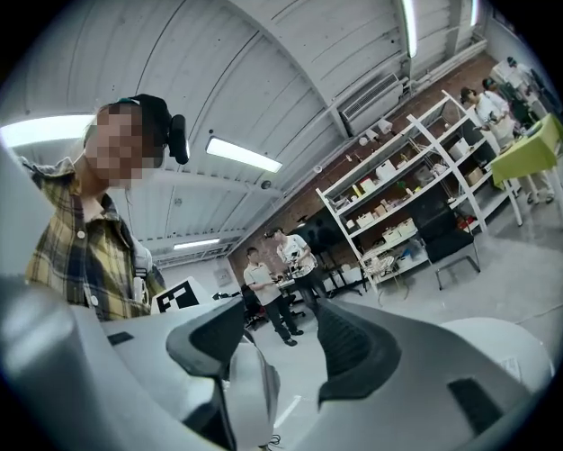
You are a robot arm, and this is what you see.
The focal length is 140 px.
Q1. distance from camera to point column 362, row 180?
A1. 2.28 m.

Q2. Which of these is closer to the viewer: point column 184, row 207 or point column 289, row 284?
A2. Point column 184, row 207.

Q3. How long would a straight line from point column 282, row 130 to point column 338, row 127 be?
A3. 1.10 m.

Q4. Is it more than 4 m from the camera to point column 282, row 130?
A4. No.

Q5. Which has the larger depth value, point column 366, row 304 or point column 338, row 127?
A5. Point column 338, row 127.

Q6. Estimate depth: point column 333, row 252.
A6. 2.88 m.

